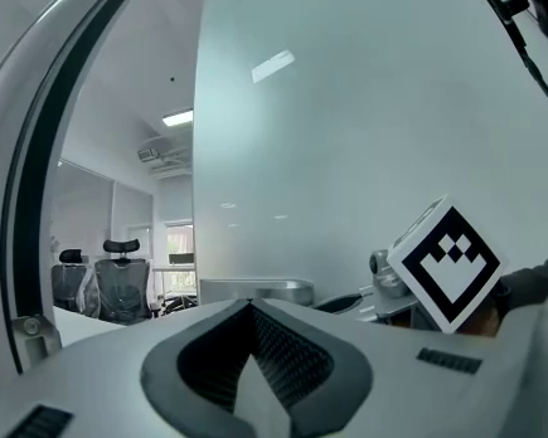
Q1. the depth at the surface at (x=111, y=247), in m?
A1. 1.48 m

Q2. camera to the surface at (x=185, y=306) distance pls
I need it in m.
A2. 2.32 m

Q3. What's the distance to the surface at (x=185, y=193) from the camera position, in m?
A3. 4.35 m

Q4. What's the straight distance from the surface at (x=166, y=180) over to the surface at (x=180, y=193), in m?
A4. 0.53 m

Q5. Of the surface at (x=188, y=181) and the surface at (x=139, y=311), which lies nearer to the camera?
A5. the surface at (x=139, y=311)

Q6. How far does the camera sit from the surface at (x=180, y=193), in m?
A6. 4.35 m

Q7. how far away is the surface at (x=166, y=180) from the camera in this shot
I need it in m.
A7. 4.31 m

